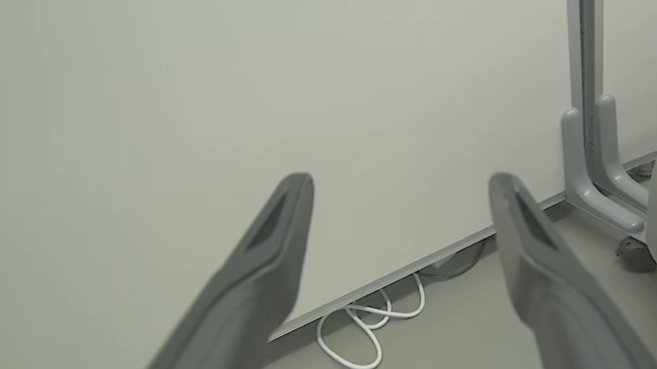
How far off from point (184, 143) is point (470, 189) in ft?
1.445

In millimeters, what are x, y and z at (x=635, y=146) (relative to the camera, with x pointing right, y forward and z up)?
(606, 819, 72)

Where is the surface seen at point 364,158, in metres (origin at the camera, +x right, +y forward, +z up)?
(0.054, 0.676, 0.039)

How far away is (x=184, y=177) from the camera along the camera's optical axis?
0.627 meters

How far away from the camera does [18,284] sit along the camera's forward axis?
633mm

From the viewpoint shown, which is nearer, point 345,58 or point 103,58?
point 103,58

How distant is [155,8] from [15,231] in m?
0.311

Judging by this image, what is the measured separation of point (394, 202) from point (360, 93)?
18.6 cm

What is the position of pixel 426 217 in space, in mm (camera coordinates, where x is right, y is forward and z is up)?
(162, 751, -55)

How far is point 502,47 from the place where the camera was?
2.162ft

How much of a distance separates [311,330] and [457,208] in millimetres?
332

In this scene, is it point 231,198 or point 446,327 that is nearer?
point 231,198

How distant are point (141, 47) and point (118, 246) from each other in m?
0.255

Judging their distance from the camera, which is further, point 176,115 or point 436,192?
point 436,192

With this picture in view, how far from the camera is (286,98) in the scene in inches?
24.16

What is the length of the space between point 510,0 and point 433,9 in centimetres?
12.7

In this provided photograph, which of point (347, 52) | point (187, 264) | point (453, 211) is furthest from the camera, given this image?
point (453, 211)

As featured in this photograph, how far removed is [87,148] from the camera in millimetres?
585

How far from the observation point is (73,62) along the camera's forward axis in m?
0.544

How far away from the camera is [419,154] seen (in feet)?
2.287

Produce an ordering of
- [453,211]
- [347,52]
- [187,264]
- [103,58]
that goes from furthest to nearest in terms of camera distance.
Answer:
1. [453,211]
2. [187,264]
3. [347,52]
4. [103,58]

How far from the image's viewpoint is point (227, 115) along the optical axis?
0.606 meters

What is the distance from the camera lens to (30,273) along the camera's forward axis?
0.630 m
